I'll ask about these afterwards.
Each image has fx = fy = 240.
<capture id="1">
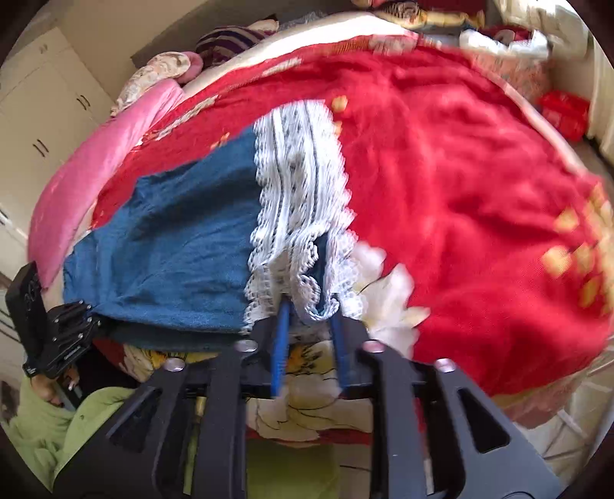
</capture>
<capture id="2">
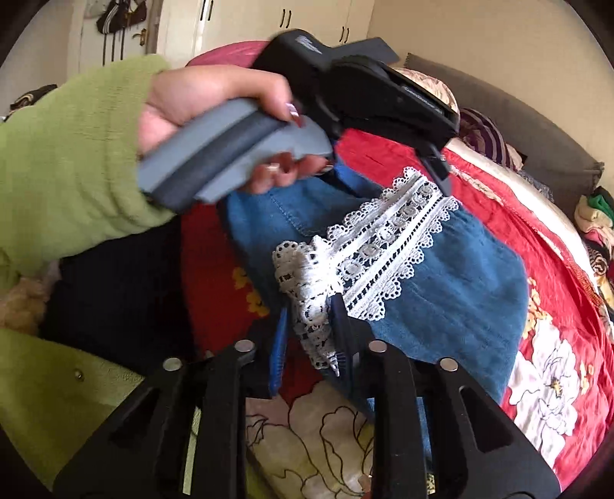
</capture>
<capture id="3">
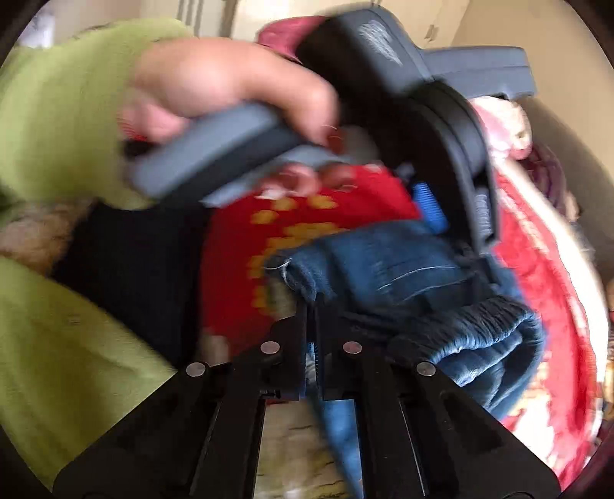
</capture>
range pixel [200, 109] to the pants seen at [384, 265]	0.13 m
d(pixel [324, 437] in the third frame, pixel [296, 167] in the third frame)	0.14 m
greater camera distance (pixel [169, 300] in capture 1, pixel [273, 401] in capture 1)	pixel [169, 300] in capture 1
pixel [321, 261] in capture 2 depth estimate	0.13 m
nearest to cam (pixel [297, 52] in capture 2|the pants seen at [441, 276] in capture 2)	pixel [297, 52] in capture 2
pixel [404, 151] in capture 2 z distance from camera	0.40 m
